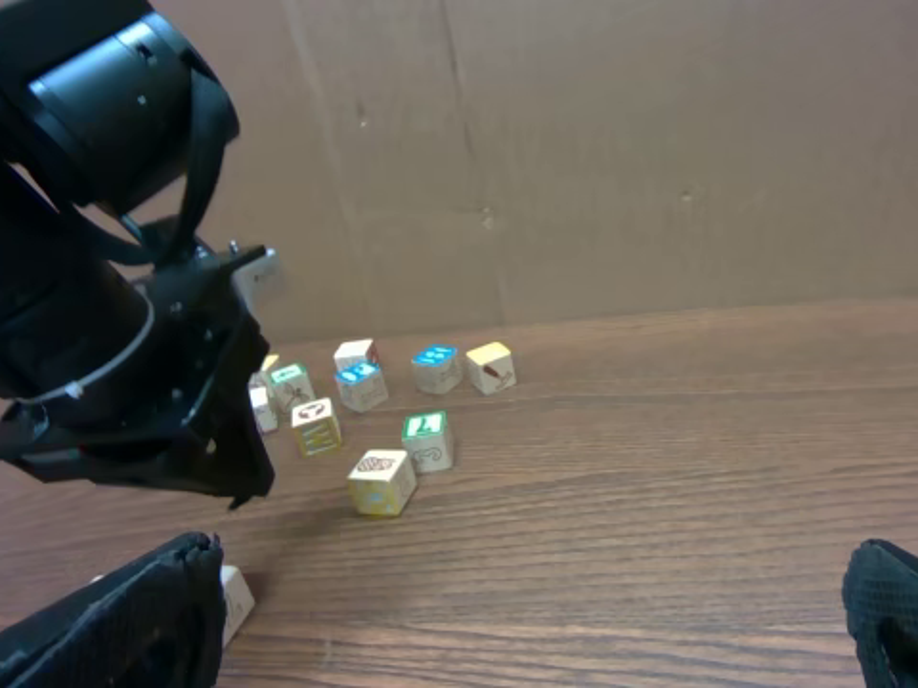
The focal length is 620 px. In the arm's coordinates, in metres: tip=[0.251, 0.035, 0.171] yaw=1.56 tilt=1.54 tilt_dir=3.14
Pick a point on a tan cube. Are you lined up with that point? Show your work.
Tan cube: at (383, 480)
Going straight down, the gripper lands: below the picture
Gap right in the picture ≈ -0.131 m
Gap up in the picture ≈ 0.240 m
Picture right, in the arm's axes = (cos(yaw), sin(yaw)) = (cos(1.56), sin(1.56)) = (0.011, 1.000)
Picture up, in the arm's axes = (-sin(yaw), cos(yaw)) = (-1.000, 0.011)
Move = gap right × picture right + gap up × picture up = -0.131 × (0.011, 1.000) + 0.240 × (-1.000, 0.011) = (-0.241, -0.128) m
Target = tip + move = (0.251, 0.035) + (-0.241, -0.128) = (0.010, -0.093) m
Distance to move = √((-0.241)² + (-0.128)²) = 0.273 m
Lined up (within 0.02 m)? 0.273 ≥ 0.02, so no
